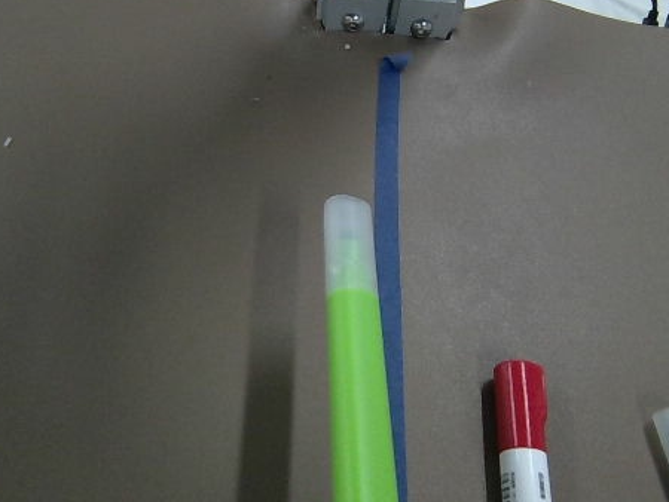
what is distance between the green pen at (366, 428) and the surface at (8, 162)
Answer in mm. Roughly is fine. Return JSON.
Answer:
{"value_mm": 202}
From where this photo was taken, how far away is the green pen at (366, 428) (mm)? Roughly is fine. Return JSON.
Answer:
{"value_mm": 164}
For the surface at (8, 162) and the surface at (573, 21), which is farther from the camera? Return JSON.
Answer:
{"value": "surface at (573, 21)"}
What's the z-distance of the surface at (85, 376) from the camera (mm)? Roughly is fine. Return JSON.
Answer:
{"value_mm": 235}
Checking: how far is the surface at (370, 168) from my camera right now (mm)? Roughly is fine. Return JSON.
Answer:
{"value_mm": 296}
